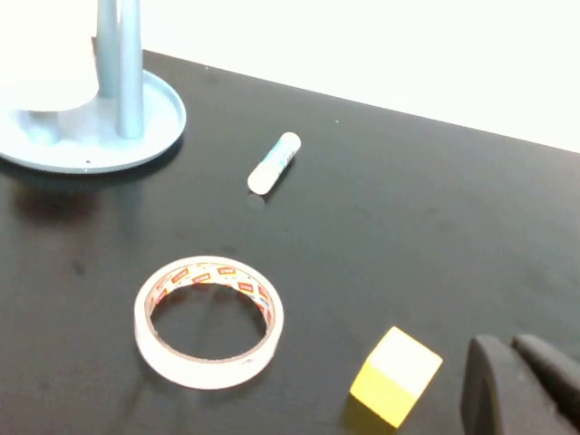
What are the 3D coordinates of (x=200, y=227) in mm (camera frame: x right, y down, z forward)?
(-62, 3, 414)

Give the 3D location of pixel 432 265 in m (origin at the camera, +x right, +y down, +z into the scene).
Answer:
(0.117, 0.032, 0.429)

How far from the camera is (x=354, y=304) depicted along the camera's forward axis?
1.260 feet

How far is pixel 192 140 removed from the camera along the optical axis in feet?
1.627

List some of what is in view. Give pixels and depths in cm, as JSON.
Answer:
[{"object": "yellow block", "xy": [396, 375], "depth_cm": 30.3}]

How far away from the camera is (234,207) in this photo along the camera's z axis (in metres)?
0.438

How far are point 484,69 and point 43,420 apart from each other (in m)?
0.526

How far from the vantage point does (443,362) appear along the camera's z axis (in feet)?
1.180

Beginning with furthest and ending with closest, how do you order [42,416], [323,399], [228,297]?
[228,297] → [323,399] → [42,416]

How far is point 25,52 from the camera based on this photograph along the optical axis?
1.120 feet

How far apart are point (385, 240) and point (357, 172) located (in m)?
0.090

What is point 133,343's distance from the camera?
12.98 inches

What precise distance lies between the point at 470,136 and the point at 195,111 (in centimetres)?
29.5

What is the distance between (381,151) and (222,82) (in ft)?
0.605

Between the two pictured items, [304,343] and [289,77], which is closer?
[304,343]

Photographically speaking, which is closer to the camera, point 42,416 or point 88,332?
point 42,416

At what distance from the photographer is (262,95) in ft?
1.900

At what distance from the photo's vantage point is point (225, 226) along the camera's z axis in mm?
420
